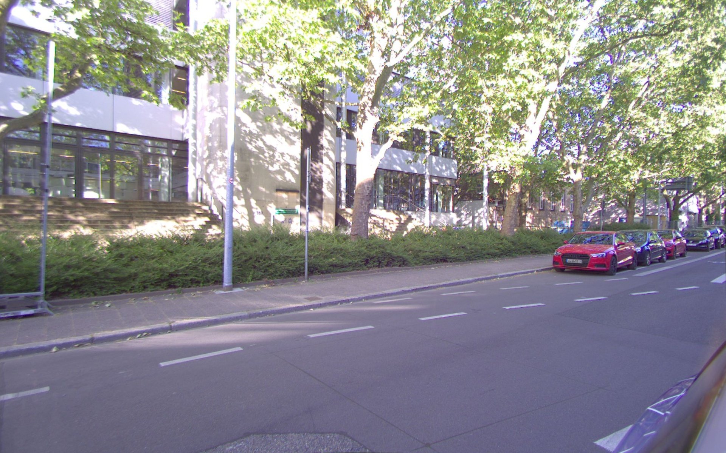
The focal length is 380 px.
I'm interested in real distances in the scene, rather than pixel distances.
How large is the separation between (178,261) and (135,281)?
2.85 feet

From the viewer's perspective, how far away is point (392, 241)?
41.2 feet

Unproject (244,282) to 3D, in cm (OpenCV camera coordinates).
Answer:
(-255, 130, 841)

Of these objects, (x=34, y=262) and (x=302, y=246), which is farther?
(x=302, y=246)

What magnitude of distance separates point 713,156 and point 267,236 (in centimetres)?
3479

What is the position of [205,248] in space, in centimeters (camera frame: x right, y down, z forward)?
(-356, 59, 875)

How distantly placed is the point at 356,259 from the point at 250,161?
28.7 feet

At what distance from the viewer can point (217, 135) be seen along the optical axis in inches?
651

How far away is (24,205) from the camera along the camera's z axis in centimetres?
1214

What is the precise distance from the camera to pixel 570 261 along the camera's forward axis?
41.1 feet

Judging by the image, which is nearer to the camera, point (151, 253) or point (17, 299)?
point (17, 299)

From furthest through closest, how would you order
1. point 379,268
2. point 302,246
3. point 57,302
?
1. point 379,268
2. point 302,246
3. point 57,302

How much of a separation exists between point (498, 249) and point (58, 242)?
13.9m

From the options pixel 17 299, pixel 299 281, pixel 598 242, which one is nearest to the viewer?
pixel 17 299

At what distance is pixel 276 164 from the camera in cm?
1773

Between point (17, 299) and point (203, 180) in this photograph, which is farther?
point (203, 180)

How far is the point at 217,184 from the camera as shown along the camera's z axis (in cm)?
1652

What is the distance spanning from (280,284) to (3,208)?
978 centimetres

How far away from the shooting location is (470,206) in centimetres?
4395

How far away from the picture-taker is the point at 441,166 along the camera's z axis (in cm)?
3325

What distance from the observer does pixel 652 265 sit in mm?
14776

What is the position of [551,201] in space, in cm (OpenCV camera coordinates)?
(2754, -287, 5339)

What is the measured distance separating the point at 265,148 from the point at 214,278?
10.3 metres
